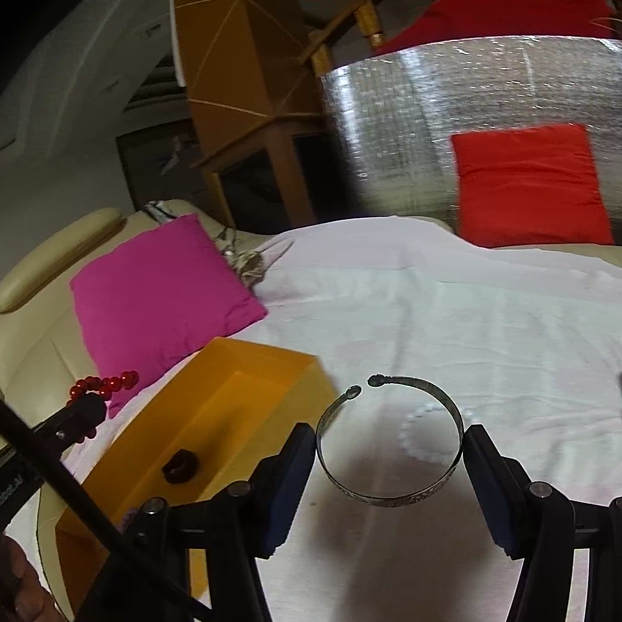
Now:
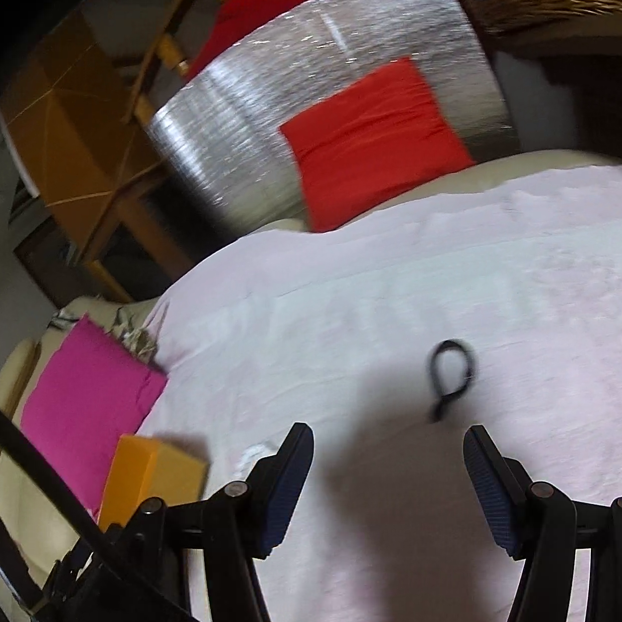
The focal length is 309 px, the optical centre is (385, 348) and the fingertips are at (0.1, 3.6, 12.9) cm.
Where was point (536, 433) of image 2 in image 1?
out of view
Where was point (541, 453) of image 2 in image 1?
out of view
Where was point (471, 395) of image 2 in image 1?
out of view
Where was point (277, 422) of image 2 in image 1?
[458, 387]
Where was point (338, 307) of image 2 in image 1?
[518, 313]
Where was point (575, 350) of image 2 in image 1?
out of view
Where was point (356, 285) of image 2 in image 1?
[534, 301]
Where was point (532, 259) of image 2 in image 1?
out of view
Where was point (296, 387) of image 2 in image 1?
[479, 363]
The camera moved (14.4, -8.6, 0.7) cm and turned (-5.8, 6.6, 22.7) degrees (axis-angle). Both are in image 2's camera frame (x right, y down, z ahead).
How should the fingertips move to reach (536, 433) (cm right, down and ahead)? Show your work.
Same point in image 1: out of view, so can't triangulate
Depth by eye ~ 17.3 cm
Right of the camera ~ 9.5 cm
Down from the camera ~ 5.3 cm
From the fingertips = (right, down, depth) - fingertips = (9.5, 5.3, 17.3) - (0.1, 3.6, 12.9) = (9.4, 1.7, 4.4) cm
If I closed now, would that point be between the fingertips? no
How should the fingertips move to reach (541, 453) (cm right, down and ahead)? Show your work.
Same point in image 1: out of view, so can't triangulate
Depth by eye ~ 16.3 cm
Right of the camera ~ 9.5 cm
Down from the camera ~ 6.4 cm
From the fingertips = (right, down, depth) - fingertips = (9.5, 6.4, 16.3) - (0.1, 3.6, 12.9) = (9.4, 2.8, 3.4) cm
If I closed now, would that point be between the fingertips? no
